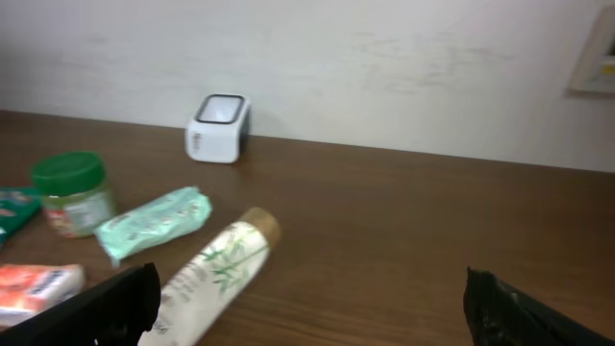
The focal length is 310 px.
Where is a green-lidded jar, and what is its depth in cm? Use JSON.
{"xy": [69, 176], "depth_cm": 32.6}
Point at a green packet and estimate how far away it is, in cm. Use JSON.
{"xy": [20, 200], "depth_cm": 38.7}
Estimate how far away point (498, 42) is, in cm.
51.1
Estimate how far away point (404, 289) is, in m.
0.314
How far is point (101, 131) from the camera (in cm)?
65.1
